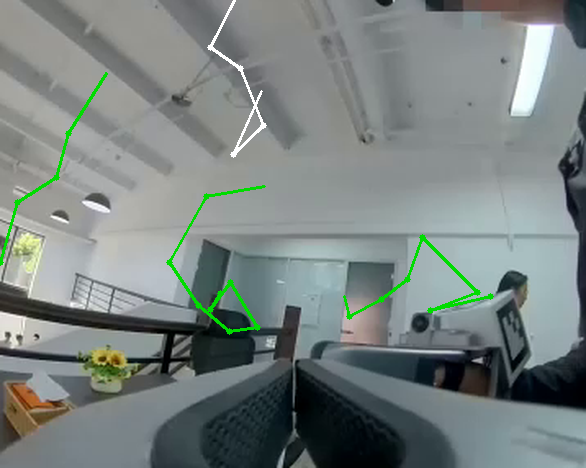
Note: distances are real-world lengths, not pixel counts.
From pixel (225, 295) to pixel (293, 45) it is 15.7 ft.
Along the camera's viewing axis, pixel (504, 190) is 7.0 ft out.
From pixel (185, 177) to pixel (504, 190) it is 16.8 ft.
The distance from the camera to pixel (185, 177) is 15.3 ft.
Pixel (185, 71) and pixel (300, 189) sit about 7.0 ft from each other.
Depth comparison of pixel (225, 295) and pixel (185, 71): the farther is pixel (225, 295).
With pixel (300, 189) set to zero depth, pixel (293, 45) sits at -3.9 ft.
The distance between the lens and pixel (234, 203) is 12.5 ft.
